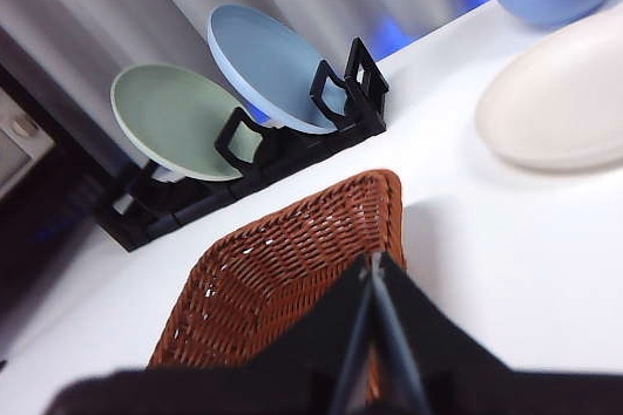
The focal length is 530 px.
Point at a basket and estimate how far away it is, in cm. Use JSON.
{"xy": [268, 271], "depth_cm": 44.9}
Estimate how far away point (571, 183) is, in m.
0.383
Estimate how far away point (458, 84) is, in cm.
60.9
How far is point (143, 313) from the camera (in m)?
0.566
